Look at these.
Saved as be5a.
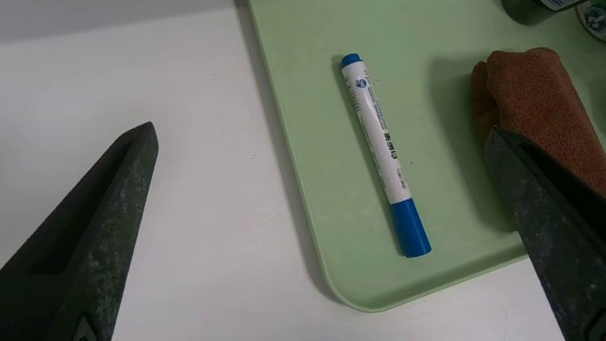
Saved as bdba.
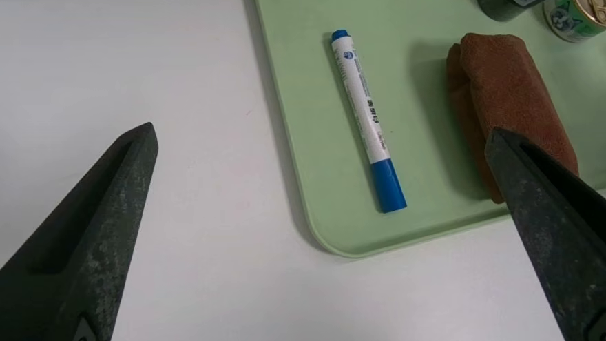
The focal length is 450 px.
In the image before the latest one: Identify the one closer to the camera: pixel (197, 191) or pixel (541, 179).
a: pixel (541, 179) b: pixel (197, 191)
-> a: pixel (541, 179)
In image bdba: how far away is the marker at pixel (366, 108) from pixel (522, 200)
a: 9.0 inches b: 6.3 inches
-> a: 9.0 inches
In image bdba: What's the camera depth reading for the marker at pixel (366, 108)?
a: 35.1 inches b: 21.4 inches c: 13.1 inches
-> c: 13.1 inches
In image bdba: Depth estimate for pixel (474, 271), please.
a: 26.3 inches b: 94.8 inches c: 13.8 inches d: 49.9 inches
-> c: 13.8 inches
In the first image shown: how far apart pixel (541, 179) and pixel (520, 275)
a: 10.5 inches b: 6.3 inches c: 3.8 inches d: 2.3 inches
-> a: 10.5 inches
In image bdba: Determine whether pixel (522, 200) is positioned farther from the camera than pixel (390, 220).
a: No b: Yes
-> a: No
